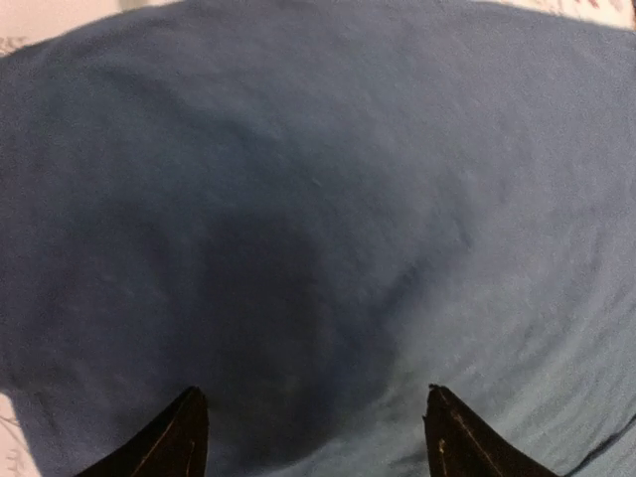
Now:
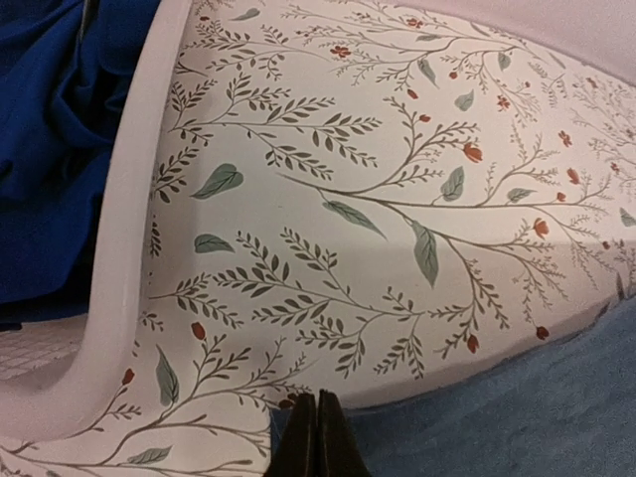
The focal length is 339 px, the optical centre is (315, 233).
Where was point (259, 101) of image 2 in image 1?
out of view
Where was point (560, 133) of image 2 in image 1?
out of view
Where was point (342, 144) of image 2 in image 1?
out of view
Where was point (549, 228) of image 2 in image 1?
out of view
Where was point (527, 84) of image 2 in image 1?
out of view
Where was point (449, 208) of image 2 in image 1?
out of view
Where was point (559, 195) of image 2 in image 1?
out of view
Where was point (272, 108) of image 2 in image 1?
out of view
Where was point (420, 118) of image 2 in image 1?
out of view
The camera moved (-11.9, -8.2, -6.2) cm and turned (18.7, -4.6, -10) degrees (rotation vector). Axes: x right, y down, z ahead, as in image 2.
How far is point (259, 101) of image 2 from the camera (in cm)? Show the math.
Match in image 1: out of view, so can't triangulate
Depth by eye ≈ 21.8 cm
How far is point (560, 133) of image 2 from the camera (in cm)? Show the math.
Match in image 1: out of view, so can't triangulate
Depth by eye ≈ 24.2 cm
